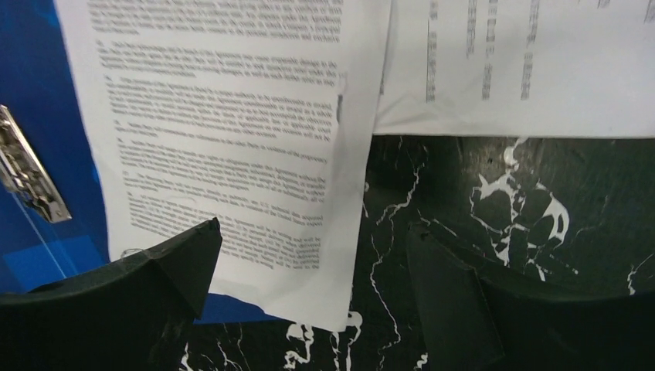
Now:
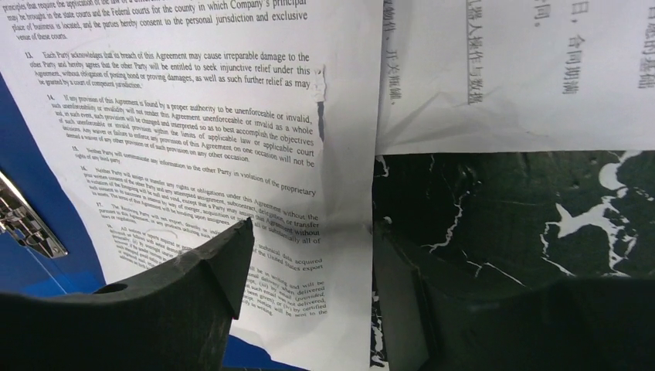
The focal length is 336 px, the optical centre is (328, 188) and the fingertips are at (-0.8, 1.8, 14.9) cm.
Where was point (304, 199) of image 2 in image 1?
[317, 166]
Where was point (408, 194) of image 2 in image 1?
[386, 165]
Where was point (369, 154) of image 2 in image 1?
[367, 134]
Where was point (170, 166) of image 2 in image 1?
[205, 140]
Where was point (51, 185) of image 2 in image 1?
[78, 152]
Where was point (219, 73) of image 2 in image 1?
[265, 71]
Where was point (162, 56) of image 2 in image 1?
[220, 54]
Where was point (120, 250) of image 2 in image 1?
[134, 218]
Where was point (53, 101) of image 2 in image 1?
[109, 81]
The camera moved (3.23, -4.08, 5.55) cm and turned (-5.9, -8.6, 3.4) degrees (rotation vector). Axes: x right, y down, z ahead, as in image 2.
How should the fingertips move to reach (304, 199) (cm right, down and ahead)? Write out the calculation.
Same point in image 1: (317, 166)
Lens distortion: small
Without the rotation = (317, 166) rotated by (5.9, 8.6, -3.4) degrees = (365, 130)
Shift in y = 130 - 199 = -69 px
Pixels from centre = 130 - 188 = -58 px
Depth = (focal length * move down - pixels from centre * move ahead) / shift = (336 * (-4.08) - (-58) * 5.55) / (-69) = (-1370.88 - (-321.9)) / (-69) = -1048.98 / (-69) = 15.2 cm
Right of the camera = (x - centre x) * depth / focal length = (304 - 328) * 15.2 / 336 = -1.1 cm
Down from the camera = (y - centre y) * depth / focal length = (199 - 188) * 15.2 / 336 = 0.5 cm
From the fingertips = (right, down, depth) - fingertips = (-1.1, 0.5, 15.2) - (-0.8, 1.8, 14.9) = (-0.3, -1.3, 0.3) cm
Between the fingers? maybe
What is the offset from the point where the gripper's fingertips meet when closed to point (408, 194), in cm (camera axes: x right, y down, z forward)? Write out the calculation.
Same point in image 1: (386, 165)
Lens distortion: small
Without the rotation = (386, 165) rotated by (5.9, 8.6, -3.4) degrees = (438, 123)
Shift in y = 123 - 194 = -71 px
Pixels from centre = 123 - 188 = -65 px
Depth = (focal length * move down - pixels from centre * move ahead) / shift = (336 * (-4.08) - (-65) * 5.55) / (-71) = (-1370.88 - (-360.75)) / (-71) = -1010.13 / (-71) = 14.2 cm
Right of the camera = (x - centre x) * depth / focal length = (408 - 328) * 14.2 / 336 = 3.4 cm
Down from the camera = (y - centre y) * depth / focal length = (194 - 188) * 14.2 / 336 = 0.3 cm
From the fingertips = (right, down, depth) - fingertips = (3.4, 0.3, 14.2) - (-0.8, 1.8, 14.9) = (4.2, -1.5, -0.7) cm
Between the fingers? maybe
